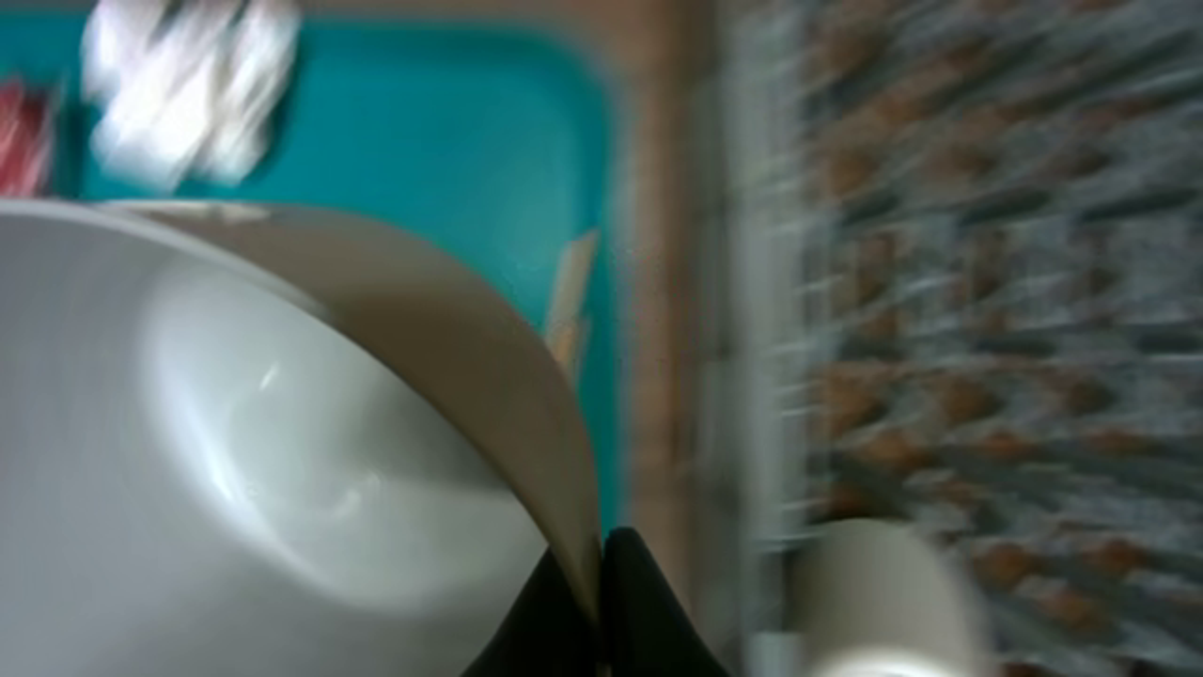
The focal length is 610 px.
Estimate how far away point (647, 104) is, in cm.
28.5
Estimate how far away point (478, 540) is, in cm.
13.2
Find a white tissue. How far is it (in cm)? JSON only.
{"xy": [185, 68], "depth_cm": 23.8}
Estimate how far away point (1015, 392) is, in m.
0.28
